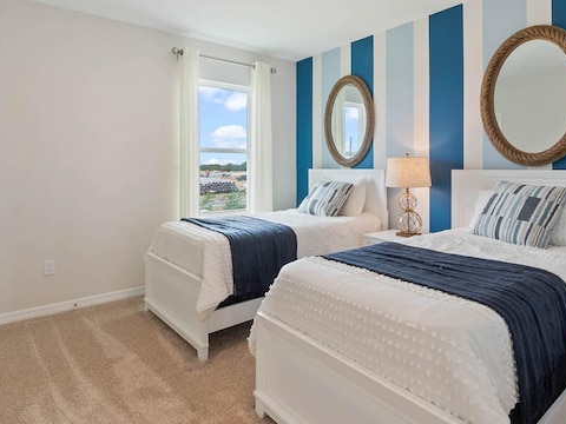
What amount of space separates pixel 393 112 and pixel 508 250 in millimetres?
1919

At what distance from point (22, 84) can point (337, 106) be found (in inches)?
114

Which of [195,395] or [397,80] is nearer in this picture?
[195,395]

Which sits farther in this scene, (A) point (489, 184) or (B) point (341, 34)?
(B) point (341, 34)

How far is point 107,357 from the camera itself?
2468 millimetres

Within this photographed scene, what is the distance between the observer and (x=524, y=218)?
2314 millimetres

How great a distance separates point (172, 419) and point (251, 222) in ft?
5.39

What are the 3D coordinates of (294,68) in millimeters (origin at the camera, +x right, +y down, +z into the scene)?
(135, -1749, 4770)

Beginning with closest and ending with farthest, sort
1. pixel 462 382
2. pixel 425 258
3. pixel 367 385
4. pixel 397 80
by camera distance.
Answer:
pixel 462 382
pixel 367 385
pixel 425 258
pixel 397 80

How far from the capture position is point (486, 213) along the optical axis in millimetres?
2540

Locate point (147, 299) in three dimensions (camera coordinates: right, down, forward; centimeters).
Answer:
(-111, 72, 321)

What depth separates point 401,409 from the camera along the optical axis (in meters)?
1.26

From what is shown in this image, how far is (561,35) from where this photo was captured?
2550mm

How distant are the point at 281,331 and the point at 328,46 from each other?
3391 mm

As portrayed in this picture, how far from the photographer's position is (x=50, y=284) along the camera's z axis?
128 inches

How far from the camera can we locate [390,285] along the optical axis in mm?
1560

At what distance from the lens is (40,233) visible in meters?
3.19

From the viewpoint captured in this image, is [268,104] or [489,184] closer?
[489,184]

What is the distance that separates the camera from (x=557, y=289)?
5.31 ft

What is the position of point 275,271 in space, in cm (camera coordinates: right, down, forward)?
(-6, 42, 279)

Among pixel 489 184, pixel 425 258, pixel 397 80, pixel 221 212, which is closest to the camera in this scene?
pixel 425 258

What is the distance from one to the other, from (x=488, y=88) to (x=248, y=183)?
253cm

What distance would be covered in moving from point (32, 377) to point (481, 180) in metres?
3.27
